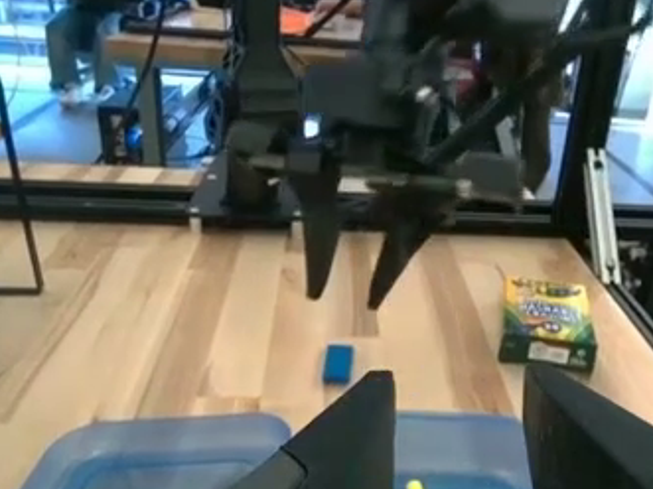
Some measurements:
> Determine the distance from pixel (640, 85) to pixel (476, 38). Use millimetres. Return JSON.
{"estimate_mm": 4520}
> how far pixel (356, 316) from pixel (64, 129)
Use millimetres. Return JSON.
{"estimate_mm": 3496}
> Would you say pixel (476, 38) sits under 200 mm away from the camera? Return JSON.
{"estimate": false}
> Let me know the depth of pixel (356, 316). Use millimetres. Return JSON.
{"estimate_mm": 552}
